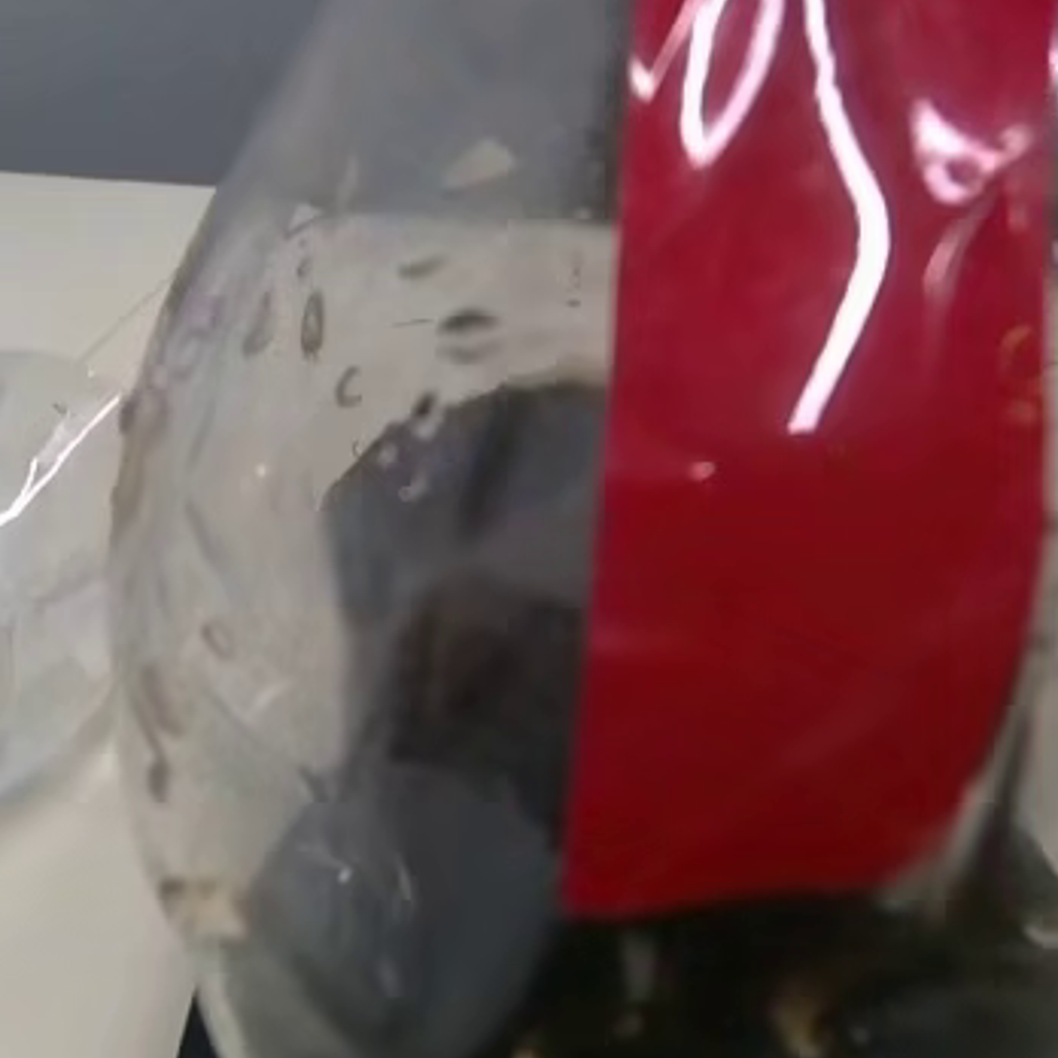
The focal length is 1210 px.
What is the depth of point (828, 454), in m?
0.069
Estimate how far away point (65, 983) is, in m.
0.198
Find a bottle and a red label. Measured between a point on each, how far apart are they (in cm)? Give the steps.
Bottle: pixel (734, 582), depth ≈ 6.9 cm
Red label: pixel (822, 536), depth ≈ 6.8 cm
Offset in the image plane ≈ 0.6 cm
Depth offset = 6.9 - 6.8 = 0.1 cm
Straight-line distance = √(offset in the image plane² + depth offset²) = √(0.6² + 0.1²) = 0.6 cm
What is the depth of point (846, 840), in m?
0.067
